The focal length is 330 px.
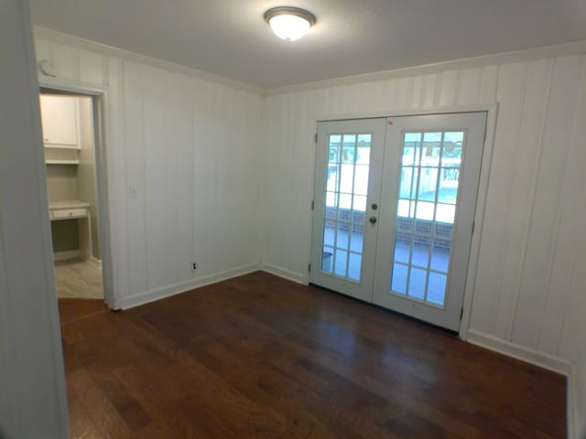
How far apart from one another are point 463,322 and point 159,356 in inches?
105

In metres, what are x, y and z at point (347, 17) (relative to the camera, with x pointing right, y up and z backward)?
(0.36, 1.32, -2.17)

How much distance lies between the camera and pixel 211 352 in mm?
2701

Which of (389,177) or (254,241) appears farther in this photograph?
(254,241)

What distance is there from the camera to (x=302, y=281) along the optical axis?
430cm

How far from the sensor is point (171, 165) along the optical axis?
359 centimetres

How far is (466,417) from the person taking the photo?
2111mm

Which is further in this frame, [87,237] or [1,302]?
[87,237]

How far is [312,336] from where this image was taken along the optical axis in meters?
3.02

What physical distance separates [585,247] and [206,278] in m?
3.68

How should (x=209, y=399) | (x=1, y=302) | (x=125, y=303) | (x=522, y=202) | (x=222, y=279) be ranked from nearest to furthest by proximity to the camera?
(x=1, y=302)
(x=209, y=399)
(x=522, y=202)
(x=125, y=303)
(x=222, y=279)

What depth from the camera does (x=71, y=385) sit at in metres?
2.25

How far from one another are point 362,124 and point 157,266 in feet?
8.83

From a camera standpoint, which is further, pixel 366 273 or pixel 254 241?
pixel 254 241

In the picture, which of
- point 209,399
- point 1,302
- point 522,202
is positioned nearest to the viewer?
point 1,302

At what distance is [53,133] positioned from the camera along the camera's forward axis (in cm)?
446

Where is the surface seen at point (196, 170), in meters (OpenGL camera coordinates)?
(-1.11, 0.56, -3.84)

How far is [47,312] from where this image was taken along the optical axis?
89cm

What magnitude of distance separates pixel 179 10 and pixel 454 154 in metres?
2.47

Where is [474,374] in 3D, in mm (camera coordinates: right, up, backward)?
(1396, -1192, -2559)

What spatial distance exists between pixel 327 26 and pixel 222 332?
8.61 feet

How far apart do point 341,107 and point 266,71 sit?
2.91ft

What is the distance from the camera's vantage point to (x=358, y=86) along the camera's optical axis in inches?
140
